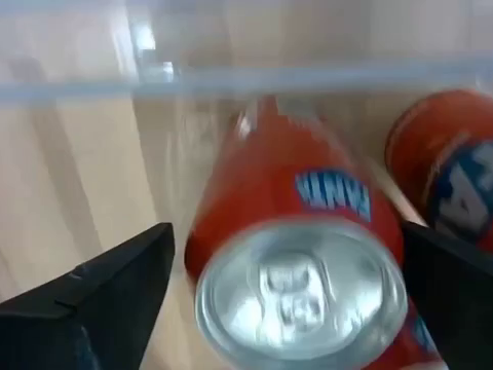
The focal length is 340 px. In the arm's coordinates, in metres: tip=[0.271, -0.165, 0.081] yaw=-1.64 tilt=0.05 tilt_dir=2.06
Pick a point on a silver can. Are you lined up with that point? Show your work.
Silver can: pixel (301, 301)
Where the gripper would land: (291, 241)
Gap right in the image ≈ 0.001 m
Gap up in the image ≈ -0.004 m
Image right, in the arm's axes = (cos(yaw), sin(yaw)) = (cos(-1.64), sin(-1.64)) = (-0.069, -0.998)
Image up, in the arm's axes = (-sin(yaw), cos(yaw)) = (0.998, -0.069)
Move = gap right * image right + gap up * image up = 0.001 * (-0.069, -0.998) + (-0.004) * (0.998, -0.069) = (-0.004, -0.001) m
New position = tip + move = (0.271, -0.165) + (-0.004, -0.001) = (0.267, -0.166) m
Distance to move = sqrt((-0.004)^2 + (-0.001)^2) = 0.004 m
Lined up (within 0.02 m)? 0.004 < 0.02, so yes
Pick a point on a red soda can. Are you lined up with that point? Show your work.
Red soda can: pixel (489, 162)
Where the gripper would land: (291, 241)
Gap right in the image ≈ 0.069 m
Gap up in the image ≈ 0.022 m
Image right, in the arm's axes = (cos(yaw), sin(yaw)) = (cos(-1.64), sin(-1.64)) = (-0.069, -0.998)
Image up, in the arm's axes = (-sin(yaw), cos(yaw)) = (0.998, -0.069)
Move = gap right * image right + gap up * image up = 0.069 * (-0.069, -0.998) + 0.022 * (0.998, -0.069) = (0.017, -0.070) m
New position = tip + move = (0.271, -0.165) + (0.017, -0.070) = (0.288, -0.235) m
Distance to move = sqrt(0.017^2 + (-0.070)^2) = 0.072 m
Lined up (within 0.02 m)? 0.072 >= 0.02, so no
